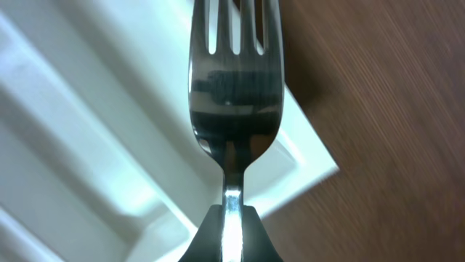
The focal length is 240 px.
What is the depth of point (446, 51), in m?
0.212
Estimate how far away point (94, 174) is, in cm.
22.1
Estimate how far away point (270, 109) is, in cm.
8.4
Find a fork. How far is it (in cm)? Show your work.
Location: (236, 81)
Opposite edges: (193, 131), (277, 131)
Size in the image = 277 - 193 = 84 px
Real size ~ 3.1 cm
Depth = focal length * real size / size in the image = 240 * 3.1 / 84 = 8.9 cm
